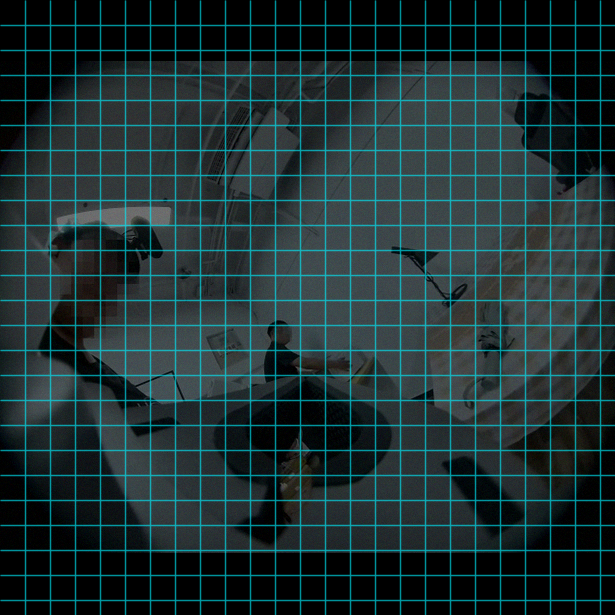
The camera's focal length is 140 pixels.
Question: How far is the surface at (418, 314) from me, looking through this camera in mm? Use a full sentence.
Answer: The z-distance from the camera to the surface at (418, 314) is 1049mm.

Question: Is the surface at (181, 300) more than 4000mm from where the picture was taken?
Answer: nope

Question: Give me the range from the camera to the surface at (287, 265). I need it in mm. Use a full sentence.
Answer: The surface at (287, 265) is at a depth of 1857mm.

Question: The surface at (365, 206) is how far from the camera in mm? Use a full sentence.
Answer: The surface at (365, 206) is at a depth of 1128mm.

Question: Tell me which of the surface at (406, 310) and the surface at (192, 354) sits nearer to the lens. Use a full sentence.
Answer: Of the surface at (406, 310) and the surface at (192, 354), the lower depth value goes to the surface at (406, 310).

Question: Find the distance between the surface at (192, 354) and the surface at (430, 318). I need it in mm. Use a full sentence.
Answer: The distance from the surface at (192, 354) to the surface at (430, 318) is 2645mm.

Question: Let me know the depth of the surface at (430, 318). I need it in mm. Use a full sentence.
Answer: The image puts the surface at (430, 318) at a depth of 822mm.

